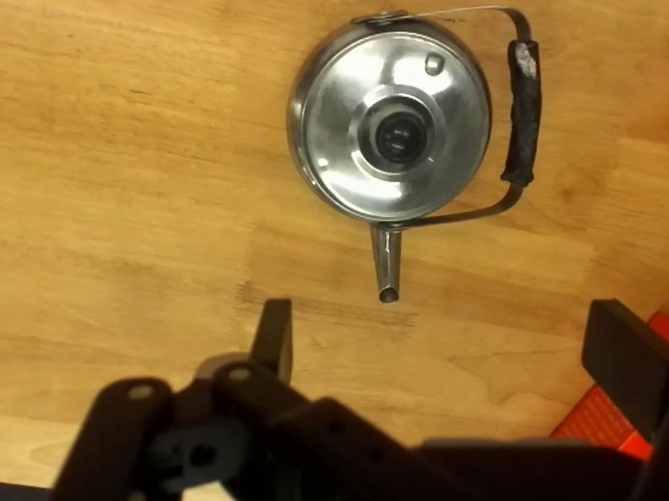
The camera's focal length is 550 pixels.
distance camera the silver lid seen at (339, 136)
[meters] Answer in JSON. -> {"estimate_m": 0.292}
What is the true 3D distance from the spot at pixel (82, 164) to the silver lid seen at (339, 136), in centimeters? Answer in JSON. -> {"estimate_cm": 17.7}
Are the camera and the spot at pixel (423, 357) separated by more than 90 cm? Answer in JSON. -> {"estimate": false}
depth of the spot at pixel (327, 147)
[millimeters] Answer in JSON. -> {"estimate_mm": 295}
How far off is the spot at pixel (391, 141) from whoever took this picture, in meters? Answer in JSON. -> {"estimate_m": 0.288}
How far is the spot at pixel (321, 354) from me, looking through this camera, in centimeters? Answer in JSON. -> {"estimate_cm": 41.5}
